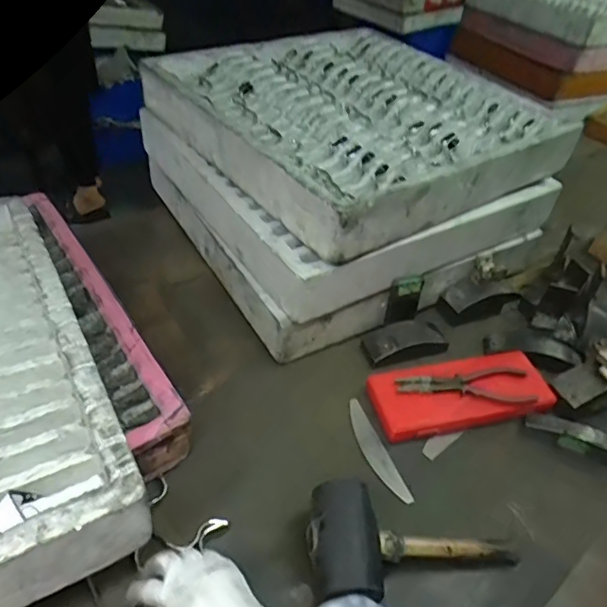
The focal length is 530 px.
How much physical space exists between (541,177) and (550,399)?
374mm

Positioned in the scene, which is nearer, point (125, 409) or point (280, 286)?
point (125, 409)

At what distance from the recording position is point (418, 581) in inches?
22.02

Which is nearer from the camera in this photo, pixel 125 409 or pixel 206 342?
pixel 125 409

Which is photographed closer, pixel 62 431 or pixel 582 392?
pixel 62 431

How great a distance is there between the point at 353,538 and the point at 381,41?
3.009 ft

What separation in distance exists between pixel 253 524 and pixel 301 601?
0.109m

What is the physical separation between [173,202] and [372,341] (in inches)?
18.32

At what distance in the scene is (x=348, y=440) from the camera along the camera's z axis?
2.287 feet

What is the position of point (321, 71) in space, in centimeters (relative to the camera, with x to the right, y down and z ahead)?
(3.5, -43.6, 99.4)

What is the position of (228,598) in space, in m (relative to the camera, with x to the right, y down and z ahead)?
(-0.064, 0.254, 0.454)

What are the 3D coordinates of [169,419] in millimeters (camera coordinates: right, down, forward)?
(-149, 129, 588)

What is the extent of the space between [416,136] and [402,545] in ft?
1.949

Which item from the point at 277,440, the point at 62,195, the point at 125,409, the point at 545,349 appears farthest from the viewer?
the point at 62,195

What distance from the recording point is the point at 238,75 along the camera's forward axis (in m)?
0.916

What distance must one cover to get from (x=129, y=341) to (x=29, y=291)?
0.133 m

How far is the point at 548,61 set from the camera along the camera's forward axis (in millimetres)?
1914

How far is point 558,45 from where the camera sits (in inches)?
67.20

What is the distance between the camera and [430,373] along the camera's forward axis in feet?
2.515

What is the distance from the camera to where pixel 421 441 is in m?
0.694

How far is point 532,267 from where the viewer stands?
3.283 ft

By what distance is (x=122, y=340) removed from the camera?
2.225 feet

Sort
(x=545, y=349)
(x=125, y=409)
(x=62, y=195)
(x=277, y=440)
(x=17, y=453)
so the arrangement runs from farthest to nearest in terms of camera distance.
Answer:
(x=62, y=195), (x=545, y=349), (x=277, y=440), (x=125, y=409), (x=17, y=453)
